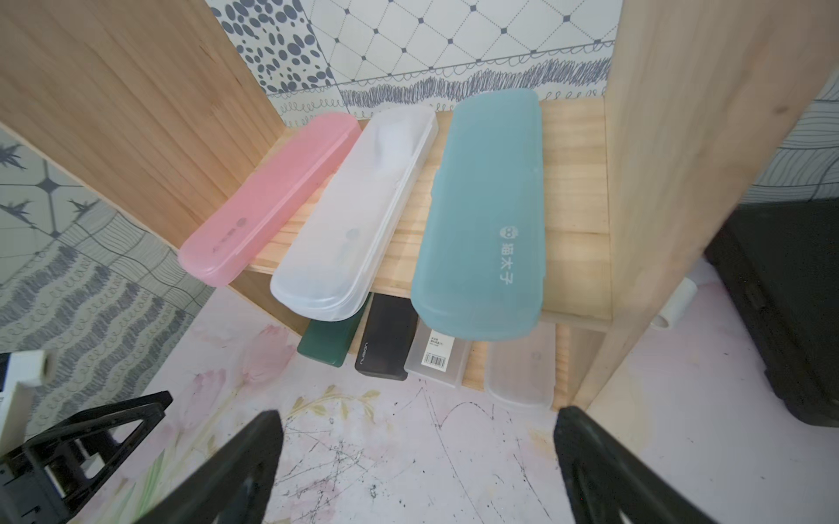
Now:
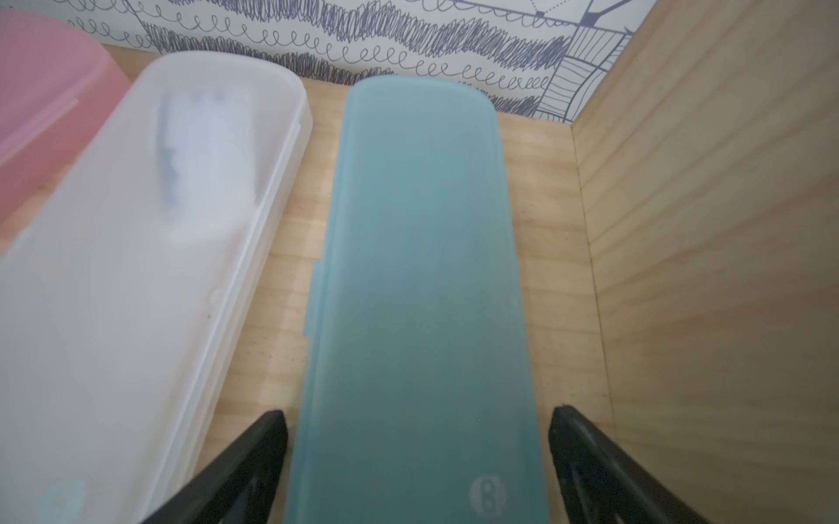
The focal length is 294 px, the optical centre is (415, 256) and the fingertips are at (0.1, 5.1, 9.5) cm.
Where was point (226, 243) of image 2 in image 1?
[399, 173]
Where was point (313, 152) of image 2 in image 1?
[438, 140]
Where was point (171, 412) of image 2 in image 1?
[380, 221]
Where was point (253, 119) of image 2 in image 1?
[411, 126]
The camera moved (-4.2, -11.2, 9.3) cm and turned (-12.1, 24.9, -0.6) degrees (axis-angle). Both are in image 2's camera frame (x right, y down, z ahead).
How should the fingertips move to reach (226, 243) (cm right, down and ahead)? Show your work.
Match in image 1: (399, 173)
Lens distortion: small, but non-square pixels can throw off triangulation
Depth by eye ~ 10.4 cm
Right of the camera = (x - centre x) * depth / focal length = (226 - 415) * 10.4 / 294 = -6.7 cm
Down from the camera = (y - centre y) * depth / focal length = (243 - 256) * 10.4 / 294 = -0.5 cm
From the fingertips = (right, down, depth) - fingertips = (-6.7, -0.5, 10.4) - (0.1, 5.1, 9.5) = (-6.8, -5.6, 0.9) cm
Is that point where the fingertips would close? no
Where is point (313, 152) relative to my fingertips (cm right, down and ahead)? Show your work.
Match in image 1: (438, 140)
Lens distortion: small, but non-square pixels can throw off triangulation
Depth by eye ~ 14.5 cm
Right of the camera ~ -5.0 cm
Down from the camera ~ -4.8 cm
From the fingertips = (right, down, depth) - fingertips = (-5.0, -4.8, 14.5) - (0.1, 5.1, 9.5) = (-5.1, -9.9, 5.0) cm
Is that point where the fingertips would close? no
